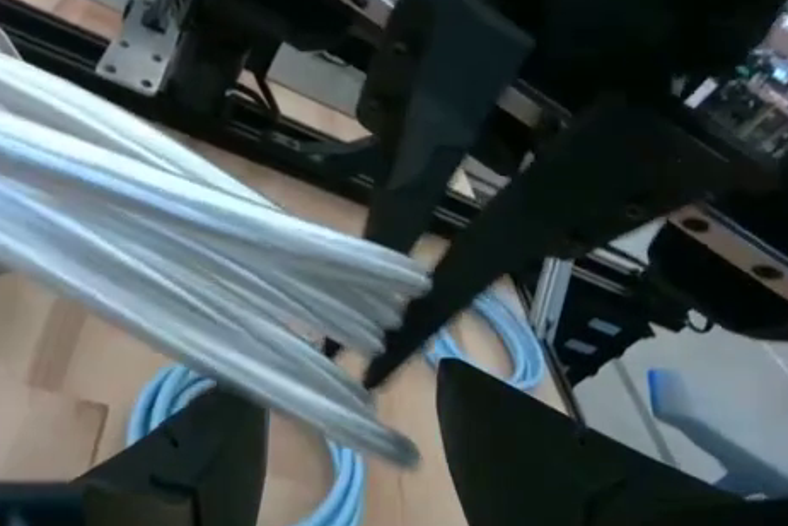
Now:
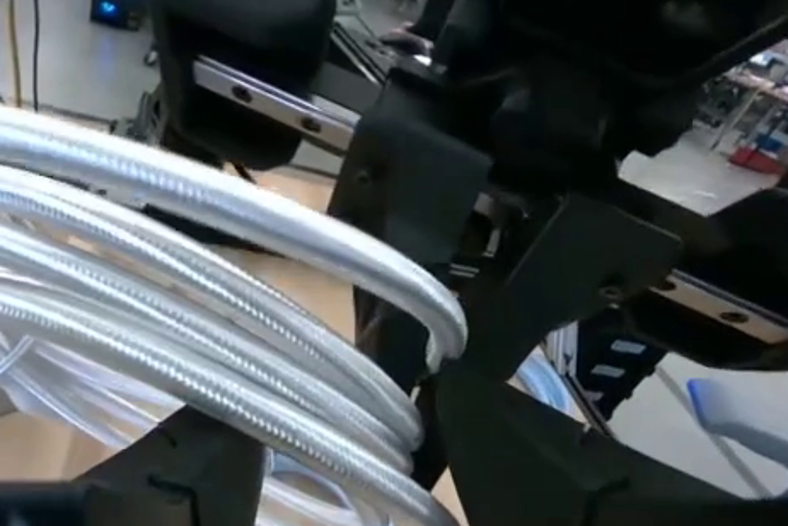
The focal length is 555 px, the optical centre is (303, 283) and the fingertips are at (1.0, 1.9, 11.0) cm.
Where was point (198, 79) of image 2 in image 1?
out of view
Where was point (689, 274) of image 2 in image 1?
[726, 215]
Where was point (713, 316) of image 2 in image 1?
[744, 269]
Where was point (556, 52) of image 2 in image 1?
out of view
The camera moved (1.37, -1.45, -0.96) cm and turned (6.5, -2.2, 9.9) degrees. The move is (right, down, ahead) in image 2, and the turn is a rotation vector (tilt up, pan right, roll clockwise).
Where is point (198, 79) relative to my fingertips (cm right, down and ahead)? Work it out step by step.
In image 1: out of view, so can't triangulate
Depth by eye ≈ 14.7 cm
Right of the camera = (x − centre x) × depth / focal length = (198 − 303) × 14.7 / 555 = -2.8 cm
Down from the camera = (y − centre y) × depth / focal length = (79 − 283) × 14.7 / 555 = -5.4 cm
Offset = (right, down, depth) − fingertips = (-2.8, -5.4, 14.7) − (1.0, 1.9, 11.0) = (-3.8, -7.3, 3.7) cm
Is that point where the fingertips would close? no
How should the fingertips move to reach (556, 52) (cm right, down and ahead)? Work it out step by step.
In image 1: out of view, so can't triangulate
Depth by eye ≈ 12.7 cm
Right of the camera ≈ 5.9 cm
Down from the camera ≈ -5.4 cm
Offset = (right, down, depth) − fingertips = (5.9, -5.4, 12.7) − (1.0, 1.9, 11.0) = (4.9, -7.3, 1.7) cm
Is that point where the fingertips would close? no
